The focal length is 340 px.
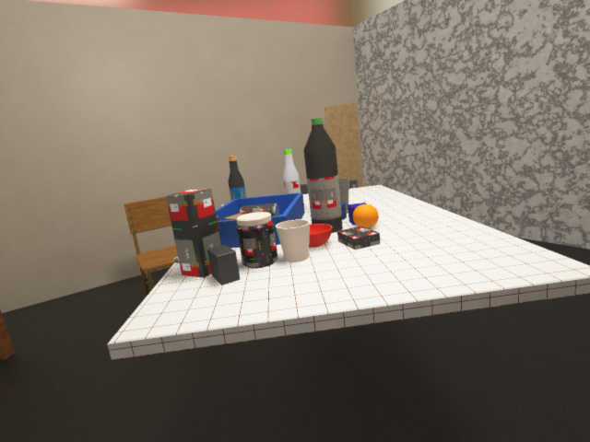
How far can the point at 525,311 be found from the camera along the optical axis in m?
2.046

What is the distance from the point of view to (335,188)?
933 mm

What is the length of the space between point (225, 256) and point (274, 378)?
128.4cm

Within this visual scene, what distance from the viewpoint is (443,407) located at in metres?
1.428

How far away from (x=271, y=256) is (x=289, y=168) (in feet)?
1.939

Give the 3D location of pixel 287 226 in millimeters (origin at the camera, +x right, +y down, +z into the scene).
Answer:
(-18, 14, 798)

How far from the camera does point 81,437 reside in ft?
4.909

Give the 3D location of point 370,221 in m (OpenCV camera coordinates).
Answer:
(0.204, 0.001, 0.929)

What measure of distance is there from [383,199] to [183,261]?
84.7cm

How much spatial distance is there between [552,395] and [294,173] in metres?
1.407

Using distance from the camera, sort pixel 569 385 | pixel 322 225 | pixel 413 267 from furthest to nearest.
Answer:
pixel 569 385
pixel 322 225
pixel 413 267

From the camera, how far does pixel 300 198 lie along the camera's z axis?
1.189 metres

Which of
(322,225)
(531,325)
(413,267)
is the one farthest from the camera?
(531,325)

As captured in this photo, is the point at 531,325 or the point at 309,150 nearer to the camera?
the point at 309,150

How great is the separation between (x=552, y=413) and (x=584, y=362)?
427 millimetres

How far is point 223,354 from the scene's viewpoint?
1985mm

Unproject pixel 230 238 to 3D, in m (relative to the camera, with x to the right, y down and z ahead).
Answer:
(-0.174, 0.046, 0.917)

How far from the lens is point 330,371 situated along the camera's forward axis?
5.672 ft

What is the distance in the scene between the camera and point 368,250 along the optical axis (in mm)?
780

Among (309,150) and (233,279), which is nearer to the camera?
(233,279)

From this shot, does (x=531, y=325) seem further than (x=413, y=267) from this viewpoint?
Yes

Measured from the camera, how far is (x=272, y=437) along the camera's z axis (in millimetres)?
1380

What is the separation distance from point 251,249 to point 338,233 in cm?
23.8
